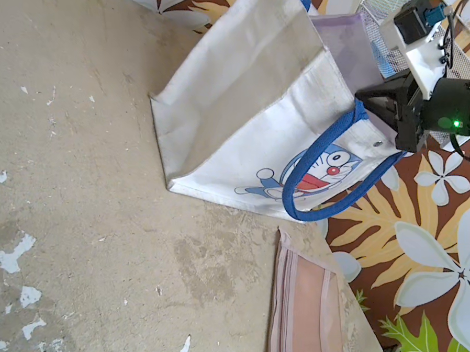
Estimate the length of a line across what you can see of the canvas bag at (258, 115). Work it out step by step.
True span ≈ 23.5 cm
Edges: (166, 178), (335, 64)
Apparent span = √((335 − 166)² + (178 − 64)²) = 204 px
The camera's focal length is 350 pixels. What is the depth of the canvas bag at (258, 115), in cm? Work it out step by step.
Depth = focal length × true span ÷ apparent span = 350 × 23.5 ÷ 204 = 40.3 cm
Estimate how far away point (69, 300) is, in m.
0.278
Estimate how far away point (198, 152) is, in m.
0.427
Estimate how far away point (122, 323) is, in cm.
30.3
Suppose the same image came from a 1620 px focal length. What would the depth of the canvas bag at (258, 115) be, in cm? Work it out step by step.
Depth = focal length × true span ÷ apparent span = 1620 × 23.5 ÷ 204 = 186.6 cm
